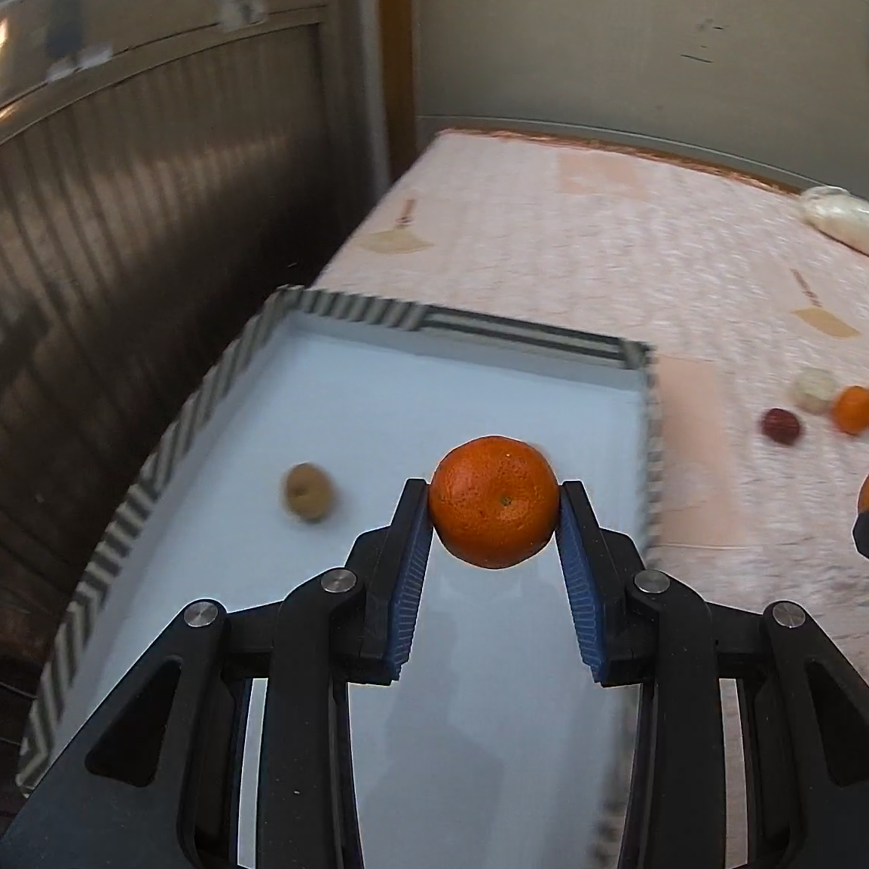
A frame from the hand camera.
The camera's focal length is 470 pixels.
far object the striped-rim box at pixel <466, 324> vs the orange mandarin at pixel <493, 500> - the striped-rim box
